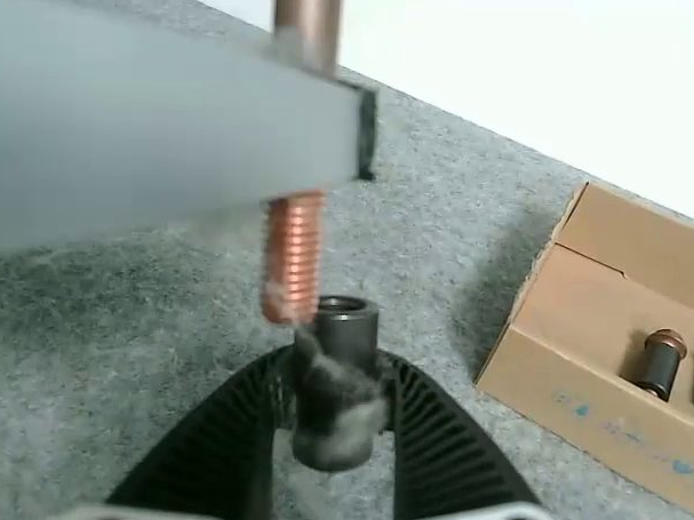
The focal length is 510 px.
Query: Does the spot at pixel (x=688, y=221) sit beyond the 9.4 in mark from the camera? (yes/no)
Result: Yes.
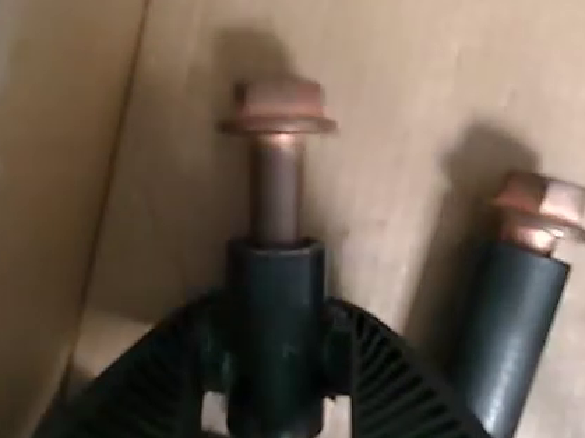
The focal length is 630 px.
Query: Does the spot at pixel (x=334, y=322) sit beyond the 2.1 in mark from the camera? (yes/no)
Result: Yes.
